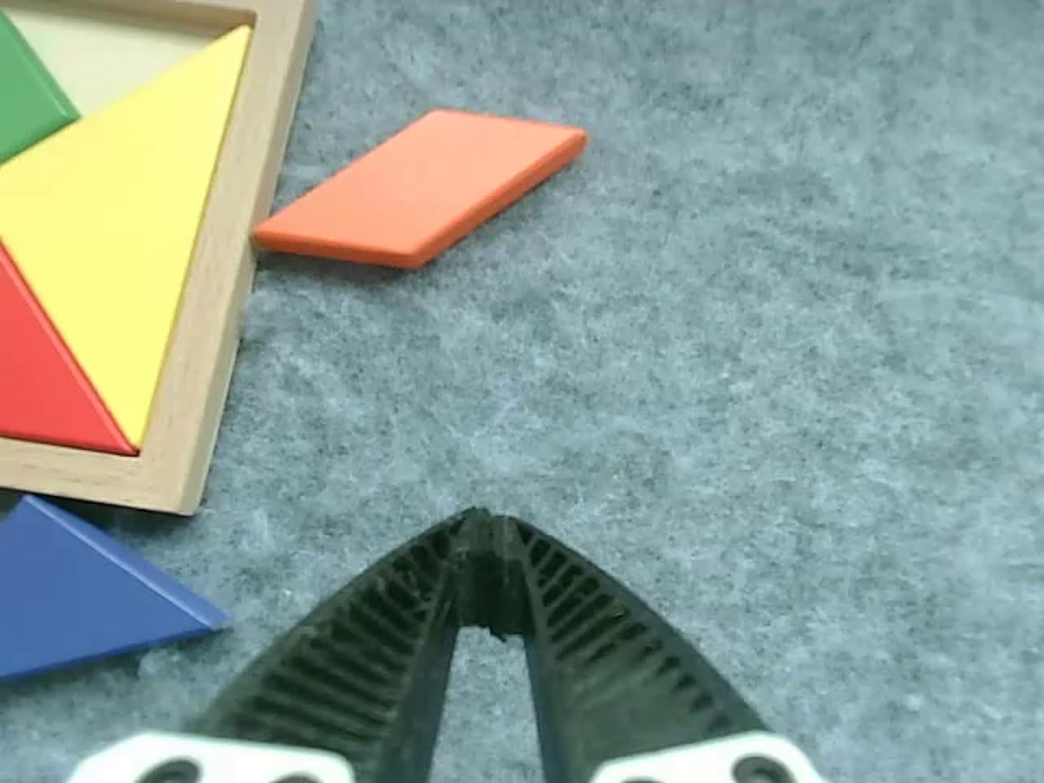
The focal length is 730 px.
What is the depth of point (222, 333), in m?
0.152
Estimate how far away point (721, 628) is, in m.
0.150
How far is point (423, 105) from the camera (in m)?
0.173
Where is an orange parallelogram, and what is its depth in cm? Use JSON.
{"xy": [421, 183], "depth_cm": 15.8}
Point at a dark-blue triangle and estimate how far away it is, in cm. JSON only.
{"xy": [82, 596], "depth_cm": 13.8}
